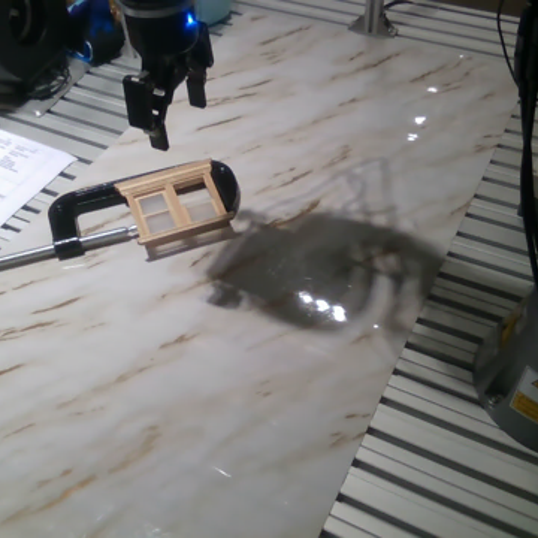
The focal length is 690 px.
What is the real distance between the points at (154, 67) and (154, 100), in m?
0.041
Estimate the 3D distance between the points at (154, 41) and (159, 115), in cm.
8.5
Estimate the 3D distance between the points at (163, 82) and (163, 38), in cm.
5.7
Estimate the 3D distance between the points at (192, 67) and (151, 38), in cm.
8.5
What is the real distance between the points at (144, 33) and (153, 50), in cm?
1.9
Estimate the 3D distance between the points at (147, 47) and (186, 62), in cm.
6.2
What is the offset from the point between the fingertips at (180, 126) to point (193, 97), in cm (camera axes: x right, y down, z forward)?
1.5, -3.9, 1.7
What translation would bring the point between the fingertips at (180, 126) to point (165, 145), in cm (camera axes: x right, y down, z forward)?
-1.3, 3.1, -3.8
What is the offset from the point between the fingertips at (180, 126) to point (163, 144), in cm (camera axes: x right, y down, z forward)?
-1.4, 2.9, -3.9
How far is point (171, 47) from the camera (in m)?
0.721
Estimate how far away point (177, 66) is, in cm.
77.1
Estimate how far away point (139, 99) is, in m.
0.739
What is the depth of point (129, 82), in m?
0.730
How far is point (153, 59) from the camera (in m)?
0.731
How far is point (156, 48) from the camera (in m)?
0.721
